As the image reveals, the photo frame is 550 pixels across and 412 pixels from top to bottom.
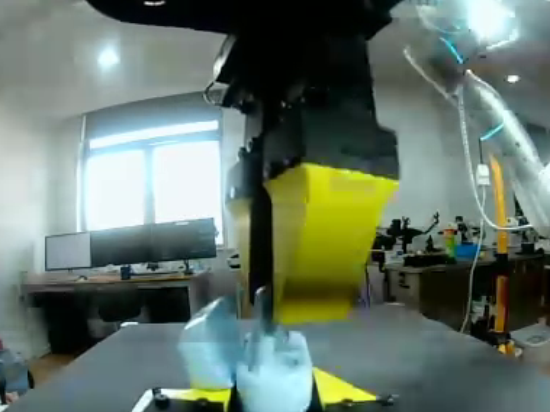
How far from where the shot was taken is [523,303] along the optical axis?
137.4 centimetres

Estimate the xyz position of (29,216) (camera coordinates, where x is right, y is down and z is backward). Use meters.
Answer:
(-2.247, -0.009, -2.149)

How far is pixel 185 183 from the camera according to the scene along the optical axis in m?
2.880

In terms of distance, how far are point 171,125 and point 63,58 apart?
4.317 feet

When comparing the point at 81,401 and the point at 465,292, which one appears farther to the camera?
the point at 465,292

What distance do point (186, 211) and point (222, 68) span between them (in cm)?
284.1

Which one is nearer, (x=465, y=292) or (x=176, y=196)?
(x=465, y=292)

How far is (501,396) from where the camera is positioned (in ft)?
0.671

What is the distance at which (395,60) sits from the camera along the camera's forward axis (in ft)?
8.821

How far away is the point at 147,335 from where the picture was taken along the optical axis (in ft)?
1.838

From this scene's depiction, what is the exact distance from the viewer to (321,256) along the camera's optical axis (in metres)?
0.065

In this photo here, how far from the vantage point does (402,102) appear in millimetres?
2842

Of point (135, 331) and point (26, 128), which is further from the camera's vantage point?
point (26, 128)

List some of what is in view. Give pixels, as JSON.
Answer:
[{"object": "thin pale earbud", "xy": [260, 308]}, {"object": "pale blue case", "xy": [275, 388]}]

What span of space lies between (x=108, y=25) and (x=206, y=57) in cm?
93.0

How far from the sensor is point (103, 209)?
2.780 metres

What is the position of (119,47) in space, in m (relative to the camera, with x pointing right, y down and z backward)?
(-1.275, -1.399, -2.090)

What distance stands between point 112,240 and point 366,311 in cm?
229.9
